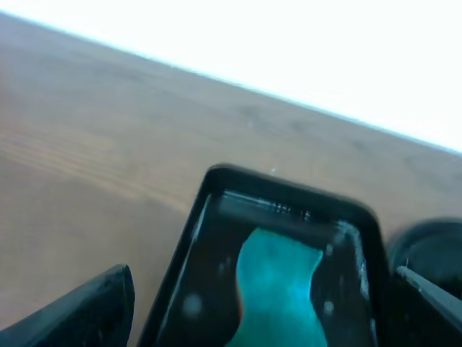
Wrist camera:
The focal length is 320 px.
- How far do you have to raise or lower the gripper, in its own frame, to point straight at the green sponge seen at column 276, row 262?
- down: 0.111 metres
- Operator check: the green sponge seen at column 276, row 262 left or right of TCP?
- right
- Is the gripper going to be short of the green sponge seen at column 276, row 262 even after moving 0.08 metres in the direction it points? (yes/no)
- yes
